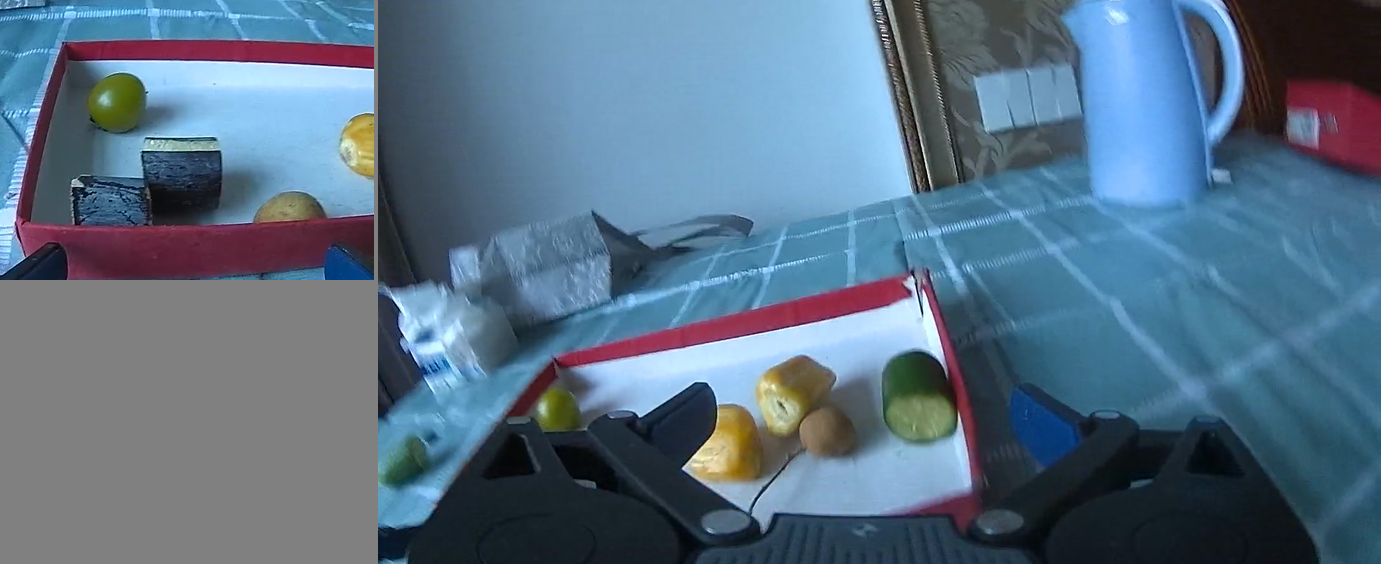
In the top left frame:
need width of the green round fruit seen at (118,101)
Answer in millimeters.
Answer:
34 mm
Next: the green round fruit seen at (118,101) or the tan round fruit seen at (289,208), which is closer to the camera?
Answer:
the tan round fruit
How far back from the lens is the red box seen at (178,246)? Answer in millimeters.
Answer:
165 mm
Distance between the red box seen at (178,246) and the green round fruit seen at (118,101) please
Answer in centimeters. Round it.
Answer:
12 cm
